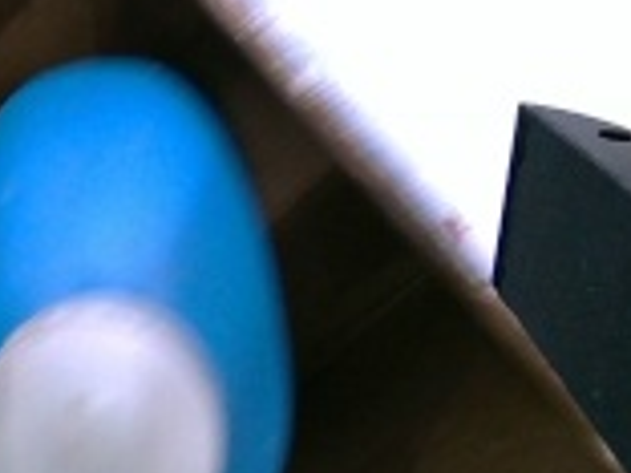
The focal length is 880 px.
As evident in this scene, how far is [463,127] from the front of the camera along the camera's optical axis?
0.30 meters

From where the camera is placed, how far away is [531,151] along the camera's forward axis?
0.10m

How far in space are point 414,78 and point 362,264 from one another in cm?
6.5

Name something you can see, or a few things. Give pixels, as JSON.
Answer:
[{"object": "bottle", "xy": [135, 224]}]

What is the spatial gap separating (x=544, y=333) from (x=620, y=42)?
0.22 metres

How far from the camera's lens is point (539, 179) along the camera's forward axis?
0.340ft

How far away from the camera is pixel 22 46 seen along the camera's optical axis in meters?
0.28

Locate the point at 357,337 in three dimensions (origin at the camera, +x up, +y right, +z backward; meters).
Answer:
(-0.034, 0.013, -0.312)

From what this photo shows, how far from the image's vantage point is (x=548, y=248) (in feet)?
0.34

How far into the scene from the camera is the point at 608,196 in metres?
0.09

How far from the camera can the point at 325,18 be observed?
0.956 ft

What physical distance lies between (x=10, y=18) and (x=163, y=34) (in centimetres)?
5.1

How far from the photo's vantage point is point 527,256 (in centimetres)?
10.8

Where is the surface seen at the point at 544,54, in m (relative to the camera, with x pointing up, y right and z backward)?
(0.060, 0.073, -0.301)
